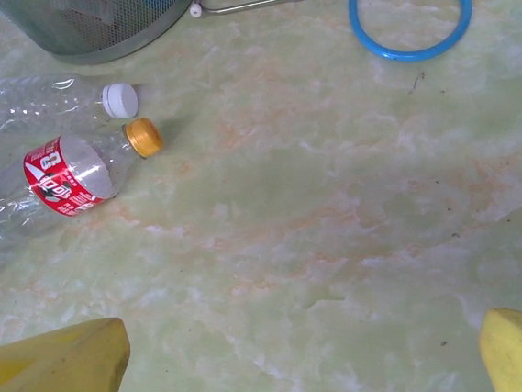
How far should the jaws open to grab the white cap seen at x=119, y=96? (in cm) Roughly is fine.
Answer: 3 centimetres
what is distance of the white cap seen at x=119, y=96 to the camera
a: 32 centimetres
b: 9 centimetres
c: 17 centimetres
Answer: a: 32 centimetres
